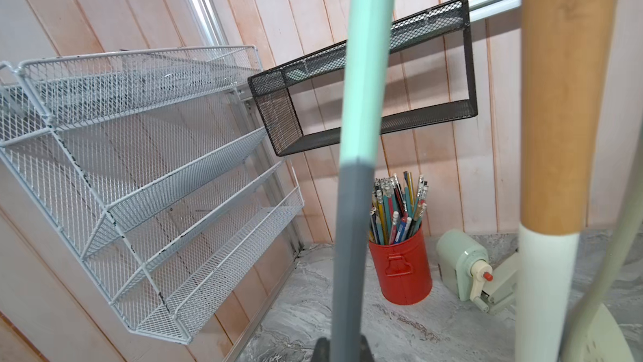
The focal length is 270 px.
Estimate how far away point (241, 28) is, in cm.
53.0
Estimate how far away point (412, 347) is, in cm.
37.6
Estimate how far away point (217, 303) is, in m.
0.365
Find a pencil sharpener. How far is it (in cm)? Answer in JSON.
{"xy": [481, 284], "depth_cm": 38.0}
